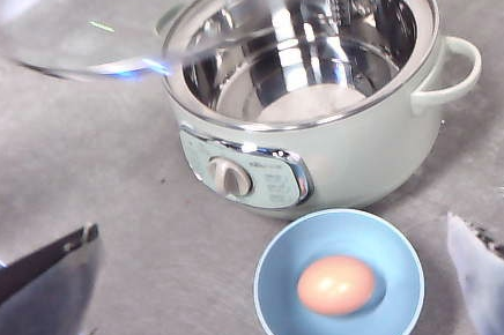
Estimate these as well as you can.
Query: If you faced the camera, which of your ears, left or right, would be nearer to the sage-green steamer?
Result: Left
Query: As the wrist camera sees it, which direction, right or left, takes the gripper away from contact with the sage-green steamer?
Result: Left
